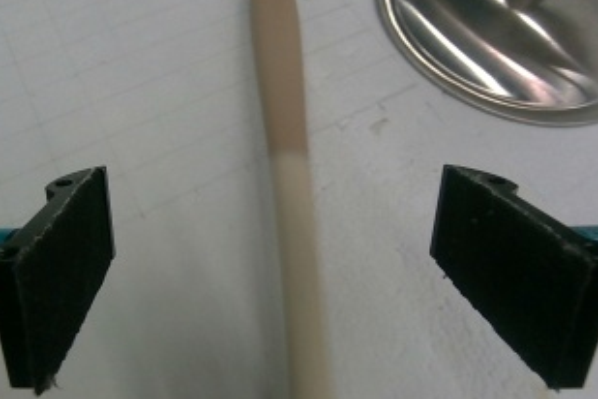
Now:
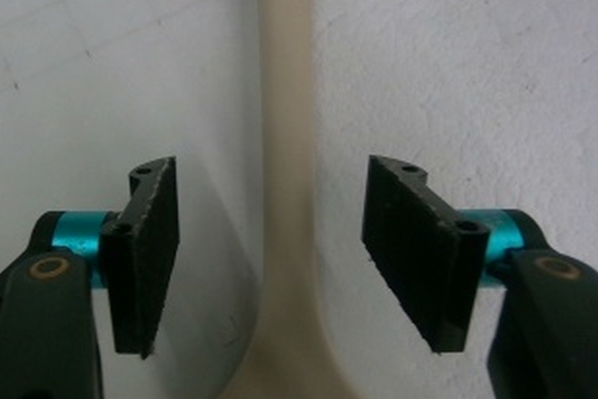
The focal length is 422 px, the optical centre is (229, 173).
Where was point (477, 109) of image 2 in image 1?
hidden
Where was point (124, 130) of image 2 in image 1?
[171, 276]
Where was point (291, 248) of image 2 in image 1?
[308, 371]
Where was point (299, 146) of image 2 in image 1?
[307, 285]
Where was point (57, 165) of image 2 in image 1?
[117, 305]
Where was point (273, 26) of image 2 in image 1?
[281, 191]
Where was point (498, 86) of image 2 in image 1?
hidden
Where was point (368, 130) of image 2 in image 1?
[360, 271]
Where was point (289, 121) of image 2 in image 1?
[298, 265]
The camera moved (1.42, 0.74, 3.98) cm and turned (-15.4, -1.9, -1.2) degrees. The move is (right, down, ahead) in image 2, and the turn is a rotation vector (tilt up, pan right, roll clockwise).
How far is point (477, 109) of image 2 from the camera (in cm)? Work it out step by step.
Match in image 1: hidden, so can't triangulate
Estimated depth: about 12.7 cm
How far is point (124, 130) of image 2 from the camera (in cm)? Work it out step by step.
Match in image 1: (171, 276)
Lens distortion: small
Without the rotation = (171, 276) rotated by (15.4, 1.9, 1.2) degrees = (186, 159)
Disparity in x = 186 - 124 = 62 px
Pixels from centre = 186 - 229 = -43 px
Depth = (focal length * move right - pixels from centre * move ahead) / disparity = (422 * 1.42 - (-43) * 3.98) / 62 = (599.24 - (-171.14)) / 62 = 770.38 / 62 = 12.4 cm
